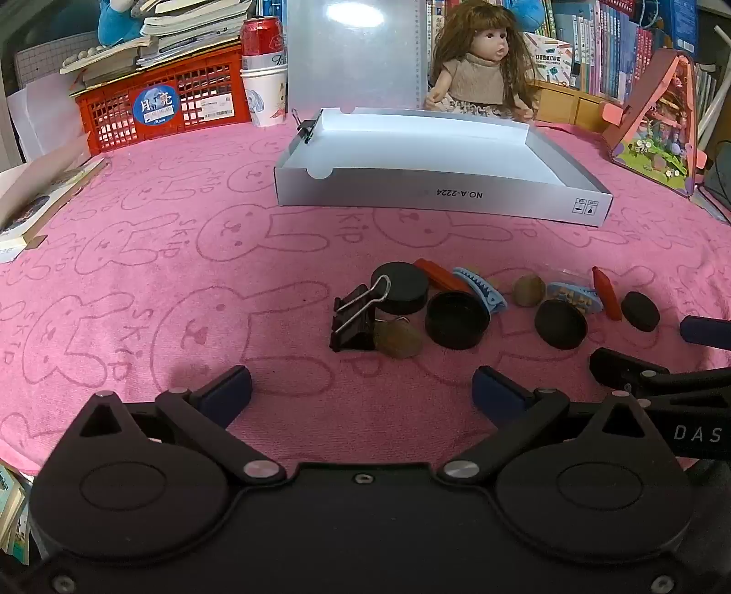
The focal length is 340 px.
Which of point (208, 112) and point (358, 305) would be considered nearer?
point (358, 305)

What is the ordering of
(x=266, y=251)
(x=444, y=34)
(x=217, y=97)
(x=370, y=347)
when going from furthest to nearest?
(x=217, y=97)
(x=444, y=34)
(x=266, y=251)
(x=370, y=347)

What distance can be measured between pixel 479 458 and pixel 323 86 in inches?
21.51

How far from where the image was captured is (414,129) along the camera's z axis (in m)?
0.421

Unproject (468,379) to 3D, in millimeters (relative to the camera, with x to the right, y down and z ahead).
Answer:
(51, 45, 156)

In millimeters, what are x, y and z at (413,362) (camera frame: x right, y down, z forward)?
(24, 37, 164)

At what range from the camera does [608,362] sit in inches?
5.50

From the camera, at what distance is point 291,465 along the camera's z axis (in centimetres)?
12.6

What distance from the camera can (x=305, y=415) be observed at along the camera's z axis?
143 millimetres

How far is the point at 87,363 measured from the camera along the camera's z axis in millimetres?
153

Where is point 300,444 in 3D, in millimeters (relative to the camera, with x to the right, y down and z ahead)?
(-27, 67, 133)

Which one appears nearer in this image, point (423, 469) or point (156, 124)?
point (423, 469)

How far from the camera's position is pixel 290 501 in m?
0.051

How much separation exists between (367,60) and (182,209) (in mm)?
377

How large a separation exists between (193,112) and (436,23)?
0.455 meters

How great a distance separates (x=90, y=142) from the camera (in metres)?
0.484

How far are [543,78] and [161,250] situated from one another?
2.266 ft

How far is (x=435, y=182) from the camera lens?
25.1cm

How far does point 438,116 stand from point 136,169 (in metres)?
0.432

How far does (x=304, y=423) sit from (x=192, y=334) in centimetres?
8.5

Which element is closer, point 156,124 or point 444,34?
point 444,34

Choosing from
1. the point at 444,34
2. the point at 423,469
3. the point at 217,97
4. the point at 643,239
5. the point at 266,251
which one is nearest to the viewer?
the point at 423,469

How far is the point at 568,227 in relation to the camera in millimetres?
263
